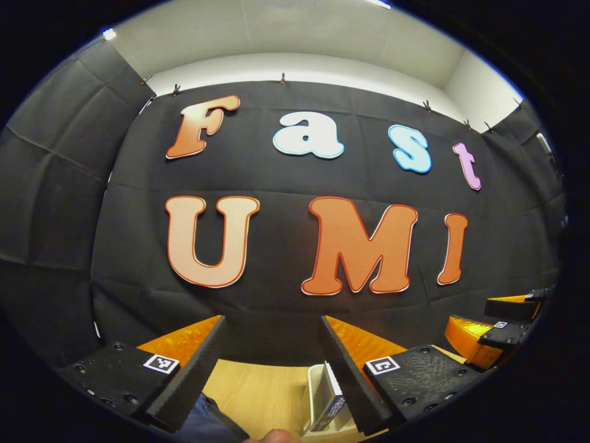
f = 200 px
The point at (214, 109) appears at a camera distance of 63cm.
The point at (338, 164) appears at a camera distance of 62cm.
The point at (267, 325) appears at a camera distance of 56cm.
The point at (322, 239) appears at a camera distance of 57cm.
